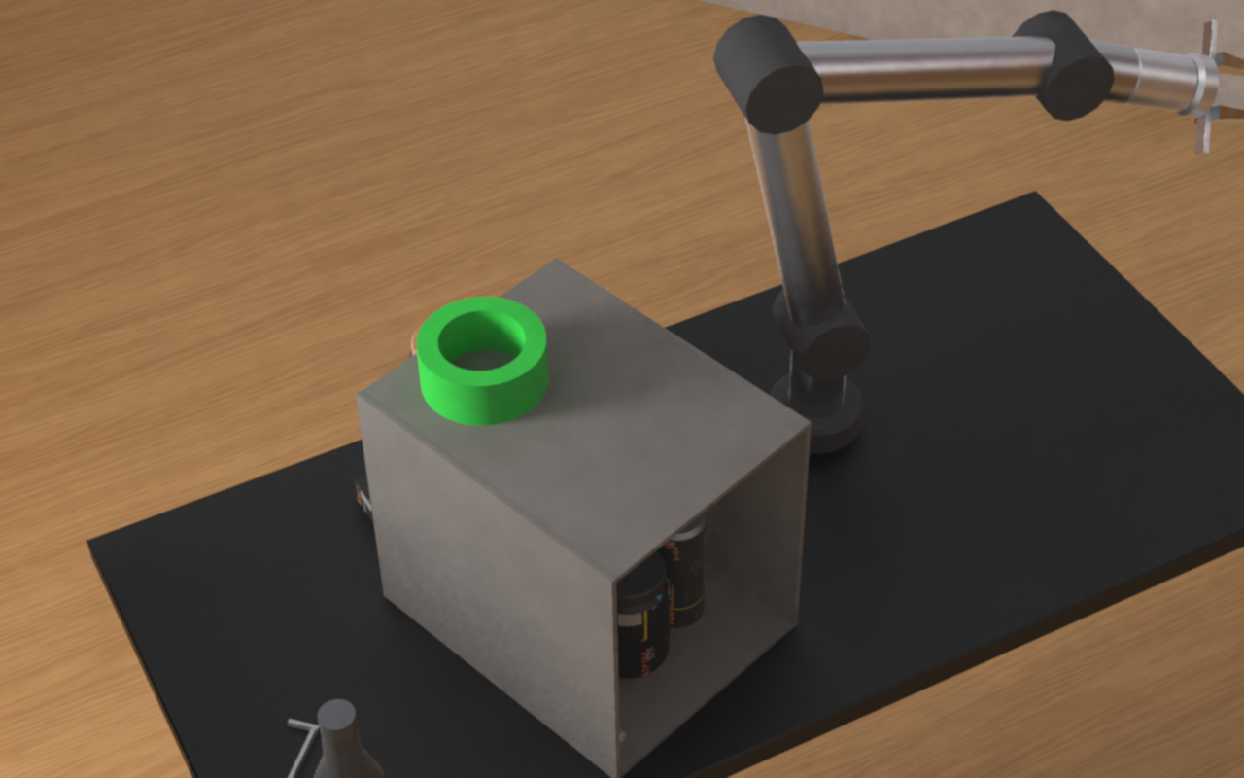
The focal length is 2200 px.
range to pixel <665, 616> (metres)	2.01
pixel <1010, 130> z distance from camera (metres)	4.09
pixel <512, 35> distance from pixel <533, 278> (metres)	2.36
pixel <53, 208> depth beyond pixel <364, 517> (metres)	1.76
